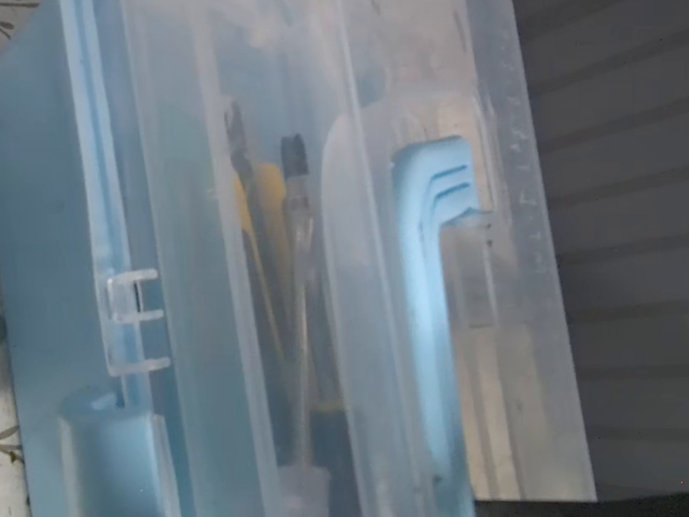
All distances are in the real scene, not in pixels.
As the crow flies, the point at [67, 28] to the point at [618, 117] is 24.8 inches.
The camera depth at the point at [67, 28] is 4.5 inches.
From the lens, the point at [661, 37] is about 25.1 inches away.
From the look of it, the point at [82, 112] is 4.4 inches from the camera.
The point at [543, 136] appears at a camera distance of 27.0 inches.
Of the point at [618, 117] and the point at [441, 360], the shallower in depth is the point at [441, 360].
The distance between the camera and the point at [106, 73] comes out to 4.6 inches.
